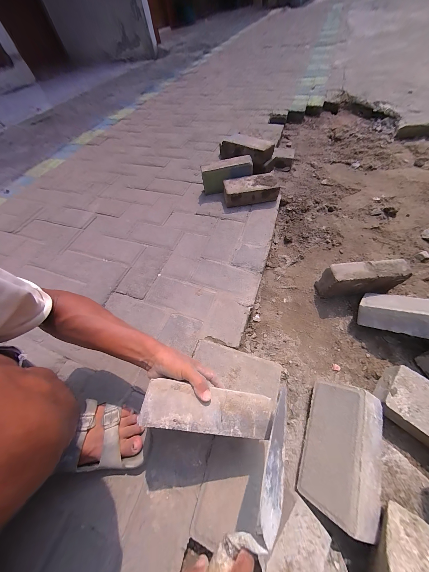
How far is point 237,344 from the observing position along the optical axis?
0.48 m

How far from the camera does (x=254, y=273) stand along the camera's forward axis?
23.16 inches

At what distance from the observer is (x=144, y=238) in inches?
28.02

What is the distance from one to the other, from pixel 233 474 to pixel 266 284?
470 millimetres

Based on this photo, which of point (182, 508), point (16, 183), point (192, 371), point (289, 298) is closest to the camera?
point (192, 371)

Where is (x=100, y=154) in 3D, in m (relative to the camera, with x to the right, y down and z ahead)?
(-0.668, -0.772, 1.108)

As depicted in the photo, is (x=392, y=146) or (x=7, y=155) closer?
(x=392, y=146)

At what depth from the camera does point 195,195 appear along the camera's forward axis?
2.747ft

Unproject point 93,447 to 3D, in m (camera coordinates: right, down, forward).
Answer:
(-0.228, 0.304, 0.355)

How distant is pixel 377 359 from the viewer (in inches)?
18.93

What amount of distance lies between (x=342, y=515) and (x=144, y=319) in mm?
536

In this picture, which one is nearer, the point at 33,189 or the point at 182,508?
the point at 182,508

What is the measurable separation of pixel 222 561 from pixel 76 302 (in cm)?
39.3

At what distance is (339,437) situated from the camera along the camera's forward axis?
1.141 feet

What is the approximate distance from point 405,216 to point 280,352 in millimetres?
712

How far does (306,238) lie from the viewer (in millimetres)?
701

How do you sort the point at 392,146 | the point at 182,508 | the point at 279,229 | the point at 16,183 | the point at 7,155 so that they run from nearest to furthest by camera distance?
1. the point at 182,508
2. the point at 279,229
3. the point at 392,146
4. the point at 16,183
5. the point at 7,155

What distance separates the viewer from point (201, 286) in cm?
58.2

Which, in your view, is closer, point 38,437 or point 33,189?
point 38,437

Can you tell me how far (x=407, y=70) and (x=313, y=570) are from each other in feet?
7.41

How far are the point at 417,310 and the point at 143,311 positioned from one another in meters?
0.68

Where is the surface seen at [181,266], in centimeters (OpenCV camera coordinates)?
(-11.2, -6.4, 63.3)

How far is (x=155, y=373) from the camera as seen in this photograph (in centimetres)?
31.6
